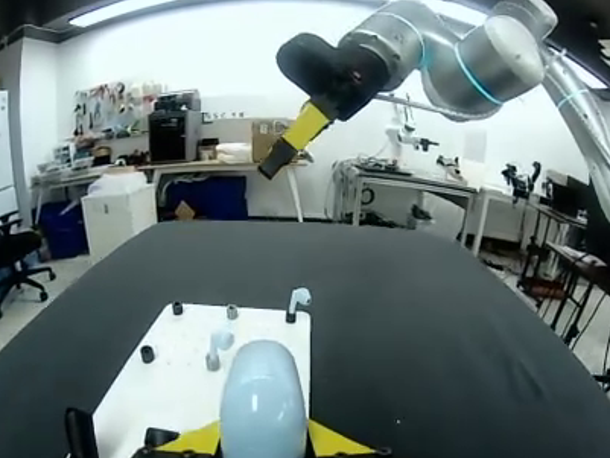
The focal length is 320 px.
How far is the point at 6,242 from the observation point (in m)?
1.529

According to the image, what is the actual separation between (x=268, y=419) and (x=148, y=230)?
0.665m

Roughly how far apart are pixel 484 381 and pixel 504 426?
0.058 m

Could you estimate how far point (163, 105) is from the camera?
8.383 ft

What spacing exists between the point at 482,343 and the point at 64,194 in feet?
12.841

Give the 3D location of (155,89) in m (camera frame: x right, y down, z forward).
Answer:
(-1.436, -1.518, 2.827)

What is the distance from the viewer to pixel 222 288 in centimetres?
39.2

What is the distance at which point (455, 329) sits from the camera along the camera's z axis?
332mm

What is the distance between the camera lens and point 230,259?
484 millimetres

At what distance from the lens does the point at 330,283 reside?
42.2 centimetres

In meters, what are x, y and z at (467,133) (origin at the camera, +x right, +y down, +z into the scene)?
(1.520, -0.970, 2.667)

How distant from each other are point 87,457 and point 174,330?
0.547ft

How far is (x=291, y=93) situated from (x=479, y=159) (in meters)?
1.805

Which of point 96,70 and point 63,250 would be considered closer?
point 63,250

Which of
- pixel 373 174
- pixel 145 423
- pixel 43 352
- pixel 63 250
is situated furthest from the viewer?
pixel 63 250

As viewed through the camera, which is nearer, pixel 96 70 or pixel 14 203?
pixel 14 203

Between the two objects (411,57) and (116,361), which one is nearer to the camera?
(116,361)

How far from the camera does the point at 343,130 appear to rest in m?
2.946

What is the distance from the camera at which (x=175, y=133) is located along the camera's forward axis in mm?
2517

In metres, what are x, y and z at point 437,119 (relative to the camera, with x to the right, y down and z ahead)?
(1.289, -1.124, 2.847)

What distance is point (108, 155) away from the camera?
2.935m

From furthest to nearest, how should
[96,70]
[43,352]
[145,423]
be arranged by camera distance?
[96,70]
[43,352]
[145,423]

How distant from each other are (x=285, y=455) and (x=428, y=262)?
1.718 ft
